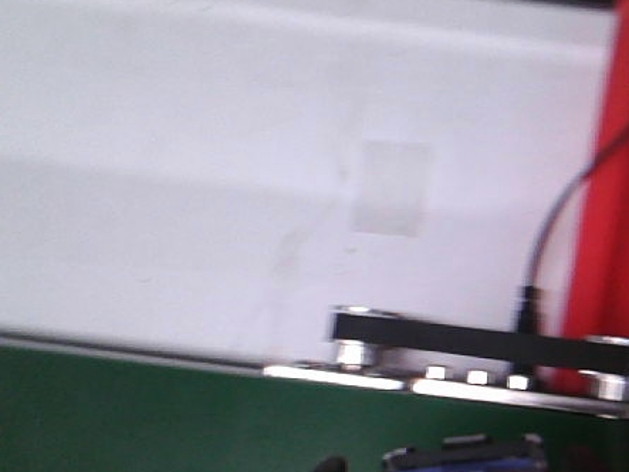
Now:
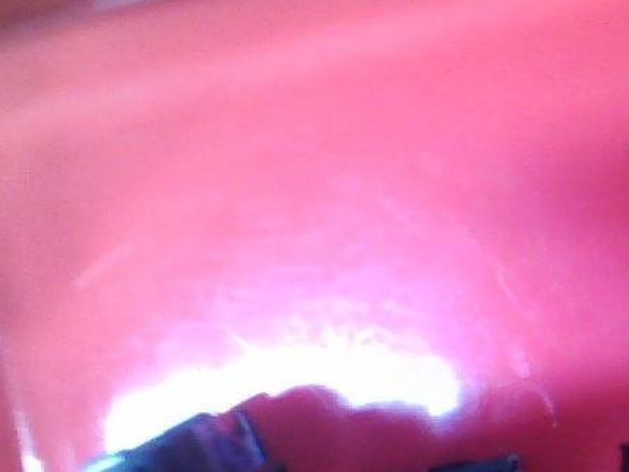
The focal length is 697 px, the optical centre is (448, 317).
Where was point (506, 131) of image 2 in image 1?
out of view
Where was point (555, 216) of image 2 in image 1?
out of view
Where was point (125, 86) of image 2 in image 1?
out of view
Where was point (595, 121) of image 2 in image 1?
out of view
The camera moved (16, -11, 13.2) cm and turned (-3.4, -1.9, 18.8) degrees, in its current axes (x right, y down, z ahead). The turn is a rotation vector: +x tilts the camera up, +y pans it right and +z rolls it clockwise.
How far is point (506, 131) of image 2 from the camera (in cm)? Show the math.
In image 1: out of view, so can't triangulate
Depth by eye ≈ 15.2 cm
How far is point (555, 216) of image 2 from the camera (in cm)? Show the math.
In image 1: out of view, so can't triangulate
Depth by eye ≈ 15.2 cm
